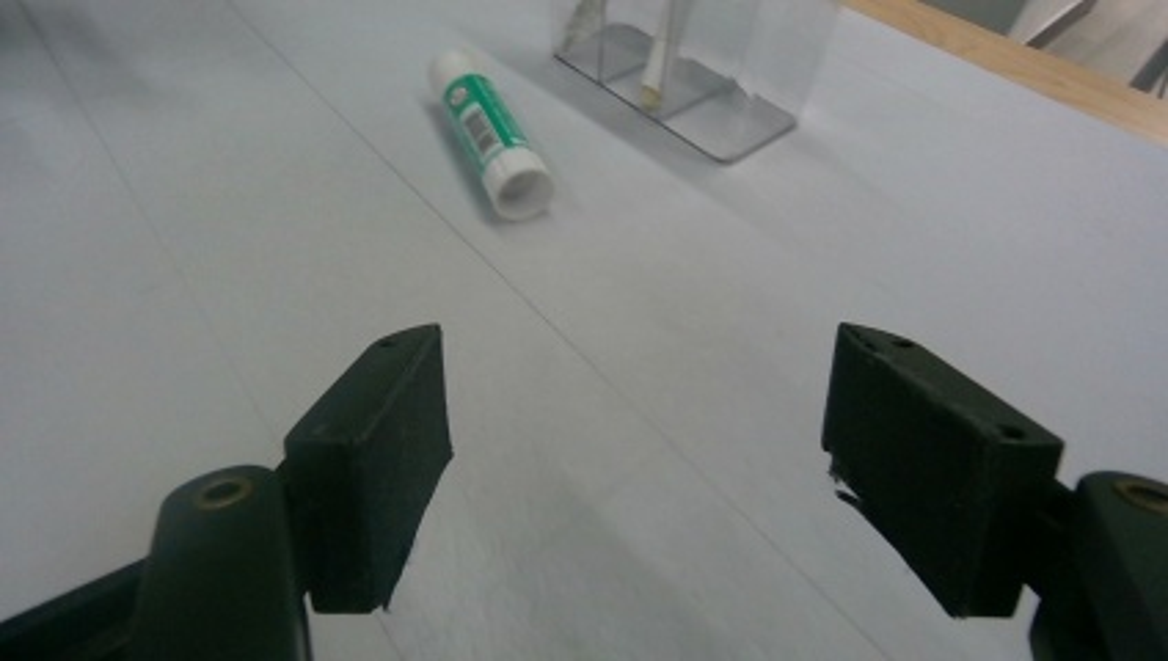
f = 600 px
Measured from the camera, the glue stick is 223mm away.
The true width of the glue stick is 23mm.
